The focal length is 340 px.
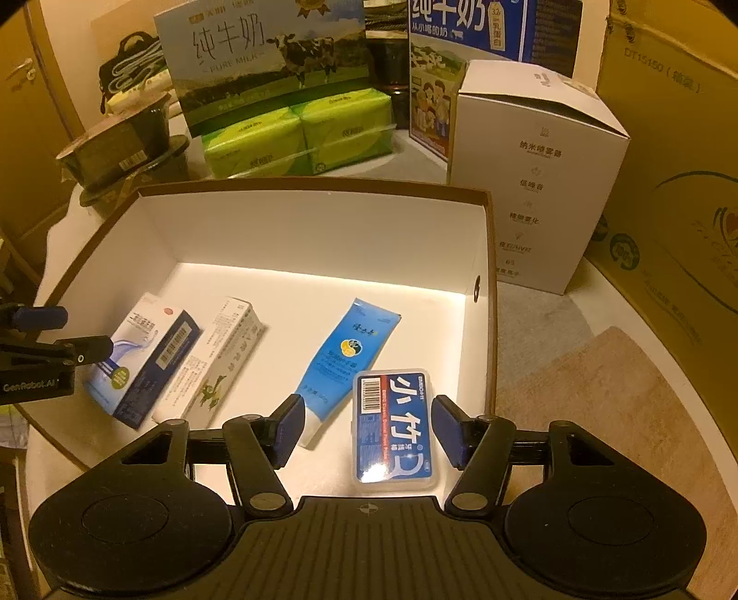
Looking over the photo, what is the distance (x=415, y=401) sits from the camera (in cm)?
22.7

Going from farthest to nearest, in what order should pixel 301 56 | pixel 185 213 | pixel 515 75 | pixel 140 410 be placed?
pixel 301 56, pixel 185 213, pixel 140 410, pixel 515 75

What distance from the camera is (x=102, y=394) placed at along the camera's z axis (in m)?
0.229

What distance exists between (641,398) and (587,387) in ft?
0.208

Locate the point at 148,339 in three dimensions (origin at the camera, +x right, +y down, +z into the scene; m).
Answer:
(-0.194, 0.018, 0.261)

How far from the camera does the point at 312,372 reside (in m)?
0.262

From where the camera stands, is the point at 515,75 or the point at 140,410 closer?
the point at 515,75

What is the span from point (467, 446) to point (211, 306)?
0.306 metres

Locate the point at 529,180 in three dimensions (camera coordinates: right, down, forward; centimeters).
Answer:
(12.2, -10.5, 22.6)

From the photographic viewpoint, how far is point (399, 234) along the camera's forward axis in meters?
0.270

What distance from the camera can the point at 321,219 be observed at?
27.4 centimetres

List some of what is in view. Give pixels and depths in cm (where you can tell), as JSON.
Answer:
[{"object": "white-and-blue medicine box", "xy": [143, 356], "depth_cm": 25.2}, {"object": "blue tube", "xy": [346, 356], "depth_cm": 27.6}, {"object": "white open box", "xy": [323, 231], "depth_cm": 28.5}, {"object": "slim white carton", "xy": [212, 365], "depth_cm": 25.0}, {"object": "clear blue floss case", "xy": [392, 427]}]

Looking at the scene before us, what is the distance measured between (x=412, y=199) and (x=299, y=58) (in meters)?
0.313

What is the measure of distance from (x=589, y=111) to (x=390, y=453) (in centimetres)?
27.2

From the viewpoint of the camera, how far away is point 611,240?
0.293 meters

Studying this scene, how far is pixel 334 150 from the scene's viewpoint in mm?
433

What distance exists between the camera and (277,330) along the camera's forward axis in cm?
30.6

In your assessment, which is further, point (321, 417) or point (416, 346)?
point (416, 346)
